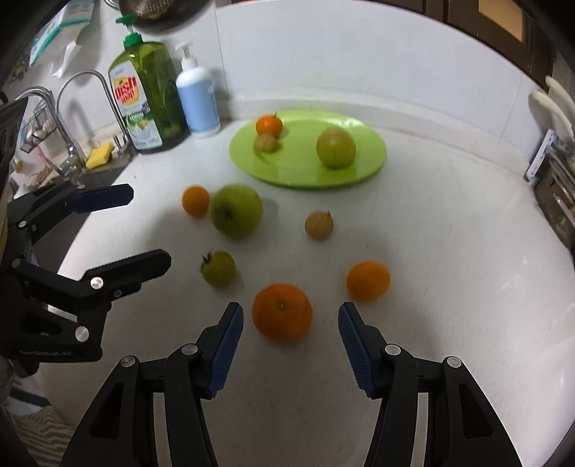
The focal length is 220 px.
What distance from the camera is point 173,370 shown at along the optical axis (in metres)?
0.06

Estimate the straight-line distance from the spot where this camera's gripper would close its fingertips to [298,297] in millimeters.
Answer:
16

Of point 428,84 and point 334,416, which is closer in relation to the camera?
point 334,416

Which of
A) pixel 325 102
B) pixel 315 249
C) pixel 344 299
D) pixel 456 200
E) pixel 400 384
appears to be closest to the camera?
pixel 400 384

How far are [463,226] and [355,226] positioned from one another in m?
0.15

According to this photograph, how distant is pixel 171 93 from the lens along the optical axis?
0.27 m

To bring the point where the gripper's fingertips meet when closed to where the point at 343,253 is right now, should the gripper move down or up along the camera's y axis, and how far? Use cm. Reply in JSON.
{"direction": "up", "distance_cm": 3.1}

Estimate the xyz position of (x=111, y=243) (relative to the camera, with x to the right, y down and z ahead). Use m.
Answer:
(-0.235, -0.006, 0.220)

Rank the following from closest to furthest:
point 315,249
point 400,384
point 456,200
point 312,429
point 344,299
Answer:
point 400,384 → point 312,429 → point 344,299 → point 315,249 → point 456,200

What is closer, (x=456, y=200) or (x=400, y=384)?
(x=400, y=384)

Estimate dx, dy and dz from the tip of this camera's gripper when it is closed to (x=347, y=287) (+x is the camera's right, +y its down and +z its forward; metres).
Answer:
(0.044, -0.005, 0.040)

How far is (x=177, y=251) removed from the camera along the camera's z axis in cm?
20.9

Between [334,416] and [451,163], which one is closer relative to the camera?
[334,416]

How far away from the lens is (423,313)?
0.16m

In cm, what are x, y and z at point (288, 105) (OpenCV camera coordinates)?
(-0.4, -26.3, 34.9)

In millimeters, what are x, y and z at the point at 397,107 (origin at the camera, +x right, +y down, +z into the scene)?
(196, -256, 312)

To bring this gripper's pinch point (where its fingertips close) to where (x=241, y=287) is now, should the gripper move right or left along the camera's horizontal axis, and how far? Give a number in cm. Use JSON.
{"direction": "left", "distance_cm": 4.3}

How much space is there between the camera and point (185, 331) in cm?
16.2

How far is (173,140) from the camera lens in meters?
0.33

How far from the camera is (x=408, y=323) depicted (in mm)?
159

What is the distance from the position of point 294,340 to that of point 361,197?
0.563 feet

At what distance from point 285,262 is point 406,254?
11.8cm

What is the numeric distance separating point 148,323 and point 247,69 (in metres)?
0.42

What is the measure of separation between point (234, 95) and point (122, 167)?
29.6cm

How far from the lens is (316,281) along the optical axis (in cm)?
18.6

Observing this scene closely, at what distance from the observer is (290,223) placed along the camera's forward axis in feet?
0.73

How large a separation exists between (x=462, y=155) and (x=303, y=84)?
0.34 meters
